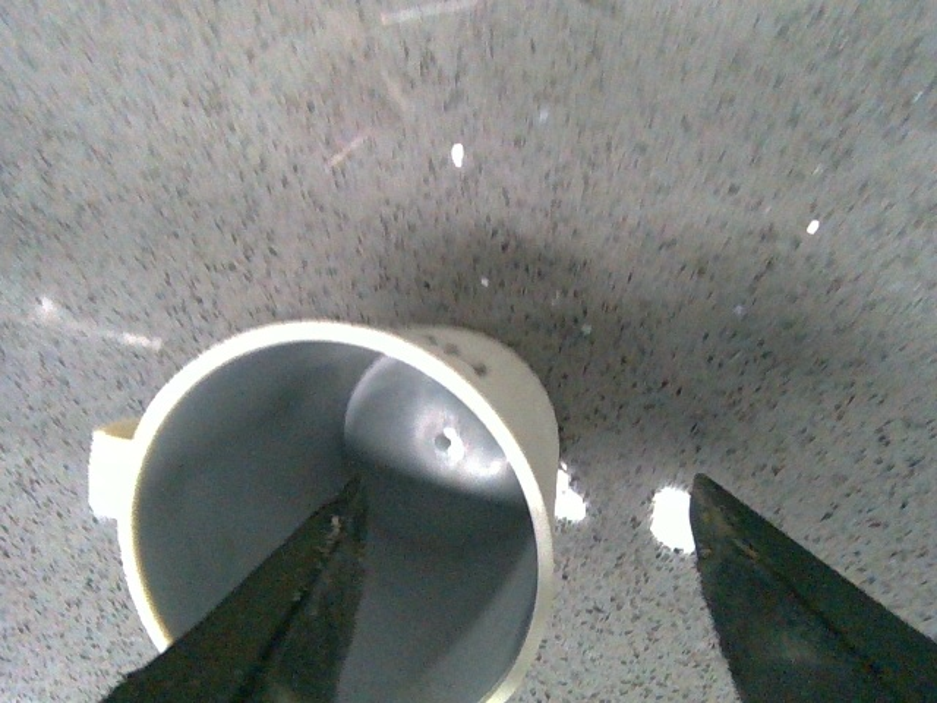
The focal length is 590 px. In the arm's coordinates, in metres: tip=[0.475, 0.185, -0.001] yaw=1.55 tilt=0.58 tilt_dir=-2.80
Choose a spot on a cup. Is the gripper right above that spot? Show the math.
Cup: at (290, 409)
Spot straight below the gripper: (515, 489)
Gap right in the image ≈ -0.066 m
Gap up in the image ≈ 0.009 m
Image right, in the arm's axes = (cos(yaw), sin(yaw)) = (cos(1.55), sin(1.55)) = (0.021, 1.000)
Image up, in the arm's axes = (-sin(yaw), cos(yaw)) = (-1.000, 0.021)
Move = gap right × image right + gap up × image up = -0.066 × (0.021, 1.000) + 0.009 × (-1.000, 0.021) = (-0.010, -0.066) m
New position = tip + move = (0.475, 0.185) + (-0.010, -0.066) = (0.465, 0.119) m
Distance to move = √((-0.010)² + (-0.066)²) = 0.067 m
Lined up (within 0.02 m)? 0.067 ≥ 0.02, so no
